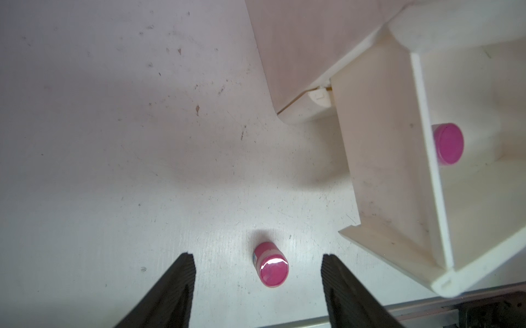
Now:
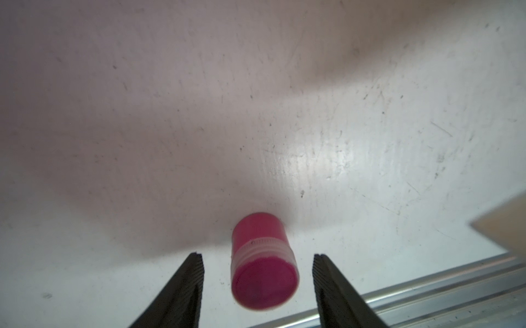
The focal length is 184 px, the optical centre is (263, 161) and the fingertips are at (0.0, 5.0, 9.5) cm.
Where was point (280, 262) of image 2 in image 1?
[281, 261]
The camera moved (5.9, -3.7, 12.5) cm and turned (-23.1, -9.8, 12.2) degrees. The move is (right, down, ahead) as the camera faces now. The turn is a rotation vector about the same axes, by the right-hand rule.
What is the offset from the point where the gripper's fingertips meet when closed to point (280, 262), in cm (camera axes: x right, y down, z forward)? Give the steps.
In image 1: (281, 261)
Lens distortion: small
Without the rotation = (281, 261) rotated by (23.1, 9.8, -12.2) degrees = (322, 172)
Shift in y = 172 - 262 = -90 px
Pixels from centre = 172 - 161 = 11 px
Depth = (focal length · move down - pixels from centre · move ahead) / shift = (184 · (-3.7) - 11 · 12.5) / (-90) = (-680.8 - 137.5) / (-90) = -818.3 / (-90) = 9.1 cm
Right of the camera ≈ 0.8 cm
Down from the camera ≈ 4.7 cm
From the fingertips = (right, down, depth) - fingertips = (0.8, 4.7, 9.1) - (0.0, 5.0, 9.5) = (0.8, -0.3, -0.4) cm
Would the fingertips close on that exact spot? yes
